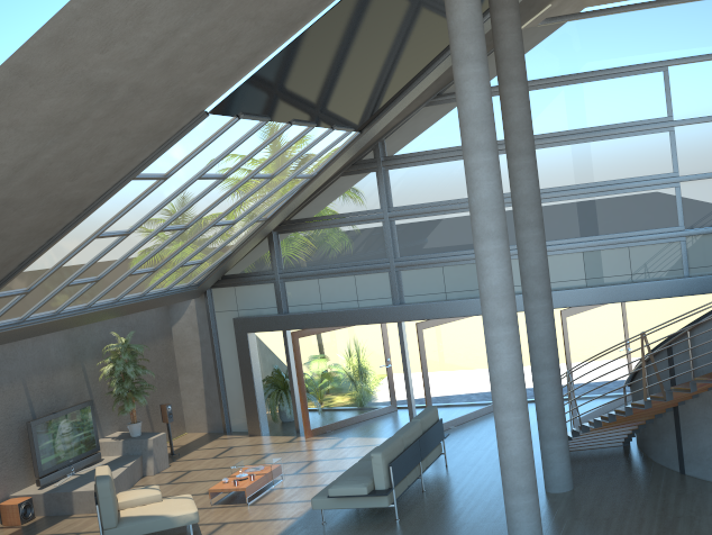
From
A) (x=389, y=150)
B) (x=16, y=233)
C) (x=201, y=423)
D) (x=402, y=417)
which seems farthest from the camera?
(x=201, y=423)

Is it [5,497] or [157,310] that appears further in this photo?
[157,310]

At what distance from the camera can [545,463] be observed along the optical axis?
42.0ft

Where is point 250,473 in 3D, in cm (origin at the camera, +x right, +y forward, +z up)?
(-153, 1475, -303)

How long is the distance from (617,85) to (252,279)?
760cm

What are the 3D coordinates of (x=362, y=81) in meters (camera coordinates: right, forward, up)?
(0.09, 13.71, 2.54)

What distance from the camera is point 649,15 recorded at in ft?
51.6

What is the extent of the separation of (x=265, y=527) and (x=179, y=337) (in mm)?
7732

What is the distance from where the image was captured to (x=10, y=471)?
15.6 meters

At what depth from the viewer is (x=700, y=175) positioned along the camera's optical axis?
15.6m

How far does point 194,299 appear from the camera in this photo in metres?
19.9

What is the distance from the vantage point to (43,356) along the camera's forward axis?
16597 mm

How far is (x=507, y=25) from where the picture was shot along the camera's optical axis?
12457mm

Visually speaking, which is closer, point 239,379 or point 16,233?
point 16,233

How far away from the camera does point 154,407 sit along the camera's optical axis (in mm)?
19397

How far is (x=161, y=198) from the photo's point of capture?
1313 cm

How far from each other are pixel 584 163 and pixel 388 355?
577 cm

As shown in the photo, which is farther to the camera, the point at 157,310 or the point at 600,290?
the point at 157,310

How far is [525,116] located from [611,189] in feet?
13.5

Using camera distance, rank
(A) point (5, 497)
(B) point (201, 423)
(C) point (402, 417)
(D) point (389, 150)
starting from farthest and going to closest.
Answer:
(B) point (201, 423), (C) point (402, 417), (D) point (389, 150), (A) point (5, 497)

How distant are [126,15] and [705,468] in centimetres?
874

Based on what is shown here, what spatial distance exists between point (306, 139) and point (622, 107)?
207 inches

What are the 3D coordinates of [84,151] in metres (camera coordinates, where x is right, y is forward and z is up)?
(-2.75, 10.46, 1.18)
